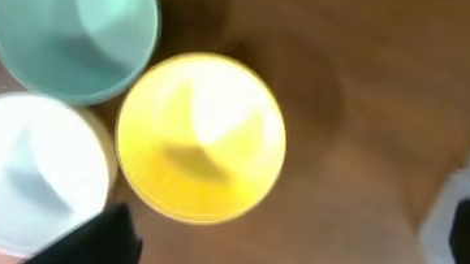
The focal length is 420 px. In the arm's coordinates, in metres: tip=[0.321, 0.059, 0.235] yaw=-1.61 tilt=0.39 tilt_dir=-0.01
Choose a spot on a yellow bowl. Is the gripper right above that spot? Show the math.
Yellow bowl: pixel (201, 137)
Where the gripper would land: (301, 94)
Offset right in the image ≈ -0.082 m
Offset up in the image ≈ -0.036 m
Image right, in the arm's axes = (cos(yaw), sin(yaw)) = (cos(-1.61), sin(-1.61)) = (-0.039, -0.999)
Image up, in the arm's axes = (-sin(yaw), cos(yaw)) = (0.999, -0.039)
Move = offset right × image right + offset up × image up = -0.082 × (-0.039, -0.999) + (-0.036) × (0.999, -0.039) = (-0.033, 0.083) m
Target = tip + move = (0.321, 0.059) + (-0.033, 0.083) = (0.288, 0.142) m
Length of the move = √((-0.033)² + 0.083²) = 0.089 m
Lined up (within 0.02 m)? 0.089 ≥ 0.02, so no
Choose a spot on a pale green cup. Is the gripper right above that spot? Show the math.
Pale green cup: pixel (73, 20)
Where the gripper would land: (301, 94)
Offset right in the image ≈ -0.184 m
Offset up in the image ≈ 0.058 m
Image right, in the arm's axes = (cos(yaw), sin(yaw)) = (cos(-1.61), sin(-1.61)) = (-0.039, -0.999)
Image up, in the arm's axes = (-sin(yaw), cos(yaw)) = (0.999, -0.039)
Move = offset right × image right + offset up × image up = -0.184 × (-0.039, -0.999) + 0.058 × (0.999, -0.039) = (0.065, 0.182) m
Target = tip + move = (0.321, 0.059) + (0.065, 0.182) = (0.386, 0.241) m
Length of the move = √(0.065² + 0.182²) = 0.193 m
Lined up (within 0.02 m)? 0.193 ≥ 0.02, so no
